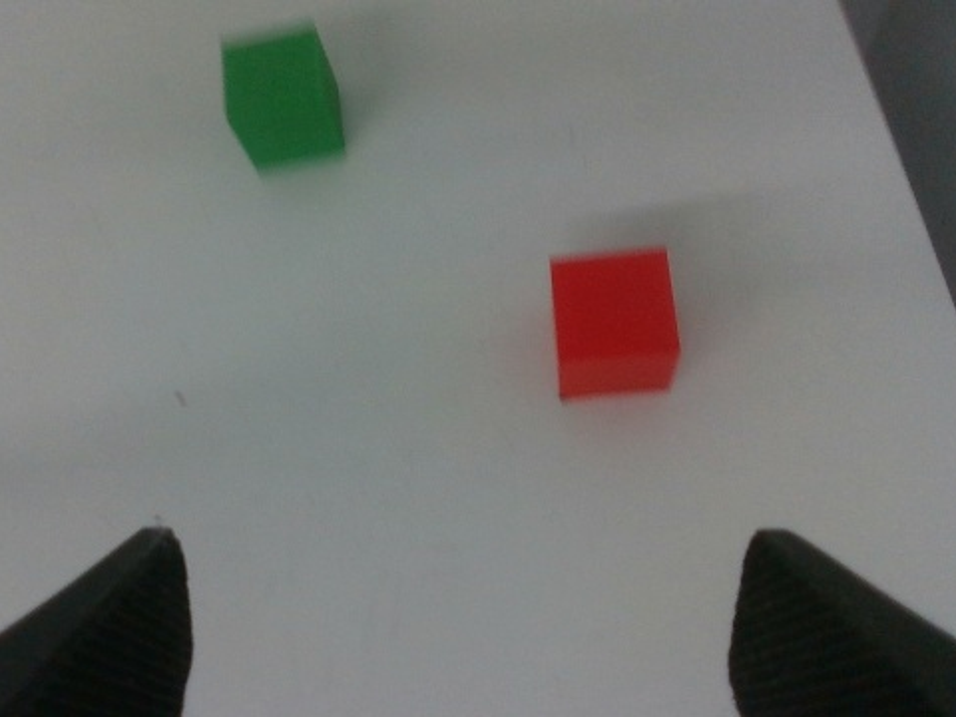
If the green cube at (279,78) tows the red cube at (612,287) behind it, which way is the pair heading in the image, left or right? -> left
Relative to the gripper in the camera image, which side does the red cube at (612,287) occupy, right or left? -> right
Which side edge of the image is the green cube at (279,78) close to, left or right? -> left
